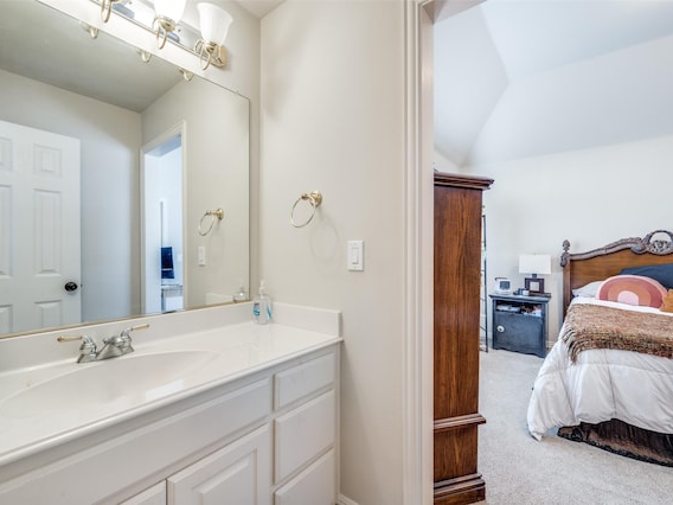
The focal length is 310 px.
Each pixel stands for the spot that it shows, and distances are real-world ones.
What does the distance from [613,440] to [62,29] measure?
3.41 meters

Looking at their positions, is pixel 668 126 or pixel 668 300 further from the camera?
pixel 668 126

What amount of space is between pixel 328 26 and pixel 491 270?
12.9 ft

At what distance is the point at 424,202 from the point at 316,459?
42.9 inches

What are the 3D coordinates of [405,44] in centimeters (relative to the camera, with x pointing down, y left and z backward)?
(-78, -26, -118)

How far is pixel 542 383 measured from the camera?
2.04 metres

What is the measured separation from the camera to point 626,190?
11.4 feet

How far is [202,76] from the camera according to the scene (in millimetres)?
1488

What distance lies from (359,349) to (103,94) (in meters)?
1.44

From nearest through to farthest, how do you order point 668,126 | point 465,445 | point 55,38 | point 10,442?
point 10,442
point 55,38
point 465,445
point 668,126

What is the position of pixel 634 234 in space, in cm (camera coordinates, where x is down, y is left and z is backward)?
(-21, -336, -345)

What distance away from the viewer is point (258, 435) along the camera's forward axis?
1.02m

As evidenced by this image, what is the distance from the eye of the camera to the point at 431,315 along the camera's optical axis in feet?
3.92

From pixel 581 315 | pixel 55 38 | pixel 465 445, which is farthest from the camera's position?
pixel 581 315

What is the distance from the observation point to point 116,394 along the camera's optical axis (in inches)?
41.0

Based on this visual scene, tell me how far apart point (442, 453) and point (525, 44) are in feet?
10.9

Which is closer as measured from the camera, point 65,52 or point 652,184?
point 65,52

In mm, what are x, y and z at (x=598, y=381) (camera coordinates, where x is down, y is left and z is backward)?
(794, -1622, -1892)

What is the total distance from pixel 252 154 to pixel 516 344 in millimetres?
3706

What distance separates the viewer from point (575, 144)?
3.72 metres

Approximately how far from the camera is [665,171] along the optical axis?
330cm

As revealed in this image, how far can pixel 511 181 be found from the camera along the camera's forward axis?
4216 millimetres

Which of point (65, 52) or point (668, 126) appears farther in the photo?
point (668, 126)
